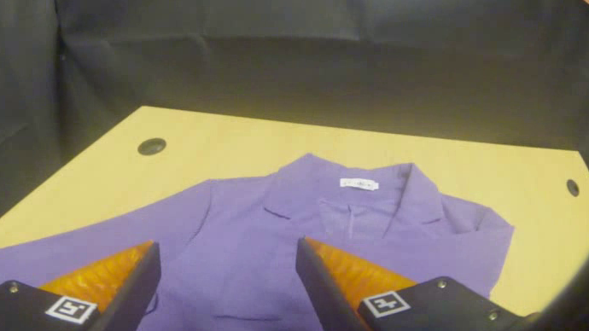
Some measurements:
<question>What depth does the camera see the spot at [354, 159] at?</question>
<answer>The spot at [354, 159] sits about 42.4 cm away.</answer>
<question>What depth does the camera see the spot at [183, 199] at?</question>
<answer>The spot at [183, 199] sits about 34.2 cm away.</answer>
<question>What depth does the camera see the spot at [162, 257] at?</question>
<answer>The spot at [162, 257] sits about 26.7 cm away.</answer>
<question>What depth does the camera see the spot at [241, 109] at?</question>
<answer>The spot at [241, 109] sits about 53.5 cm away.</answer>
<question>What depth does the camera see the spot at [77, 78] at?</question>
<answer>The spot at [77, 78] sits about 60.6 cm away.</answer>
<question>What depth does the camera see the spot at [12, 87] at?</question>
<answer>The spot at [12, 87] sits about 43.8 cm away.</answer>
